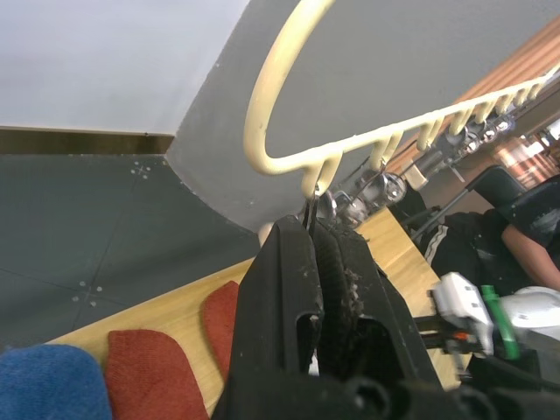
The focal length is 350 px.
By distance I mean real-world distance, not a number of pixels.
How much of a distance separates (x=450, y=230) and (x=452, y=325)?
84.8 centimetres

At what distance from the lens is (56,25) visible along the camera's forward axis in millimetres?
680

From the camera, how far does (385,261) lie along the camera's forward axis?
65.9 cm

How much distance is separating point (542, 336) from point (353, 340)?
0.340 metres

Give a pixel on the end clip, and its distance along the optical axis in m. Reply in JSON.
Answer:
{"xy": [311, 199], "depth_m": 0.093}

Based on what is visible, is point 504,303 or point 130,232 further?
point 130,232

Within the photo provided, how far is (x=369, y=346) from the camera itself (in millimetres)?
61

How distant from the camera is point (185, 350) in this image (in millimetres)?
289

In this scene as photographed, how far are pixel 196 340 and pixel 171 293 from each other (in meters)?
0.049

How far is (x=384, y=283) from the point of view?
2.80 inches

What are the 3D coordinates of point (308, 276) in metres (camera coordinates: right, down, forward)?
(0.005, 0.013, 0.067)

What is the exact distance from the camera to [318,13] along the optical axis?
0.067 metres

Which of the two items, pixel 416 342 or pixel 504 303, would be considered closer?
pixel 416 342

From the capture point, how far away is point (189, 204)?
1170 millimetres

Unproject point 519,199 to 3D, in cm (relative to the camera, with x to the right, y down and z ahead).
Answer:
(68.7, -2.8, 97.9)

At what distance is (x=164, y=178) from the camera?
3.869ft

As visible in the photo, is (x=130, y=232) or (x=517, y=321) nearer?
(x=517, y=321)
